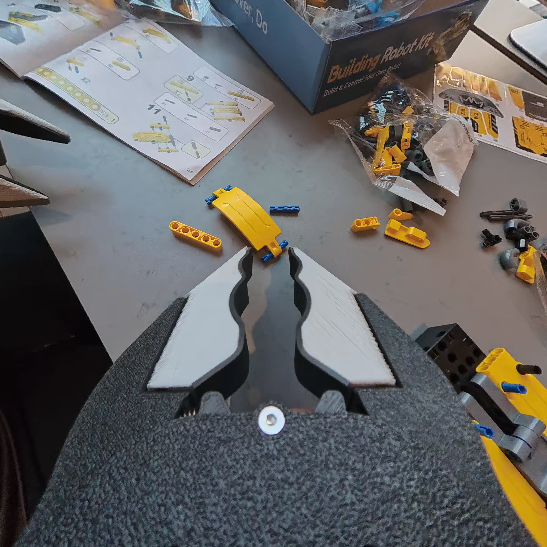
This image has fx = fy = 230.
- Depth comparison between pixel [263, 85] and the blue kit box at [340, 50]: which is farther? Answer in JSON.
- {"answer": "pixel [263, 85]"}
- Depth comparison between the curved yellow panel at [245, 220] and pixel [106, 14]: which is farther? Answer in JSON.
- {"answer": "pixel [106, 14]"}
- Depth comparison between pixel [416, 1] and pixel [74, 190]: which is farther? Answer in JSON.
- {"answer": "pixel [416, 1]"}
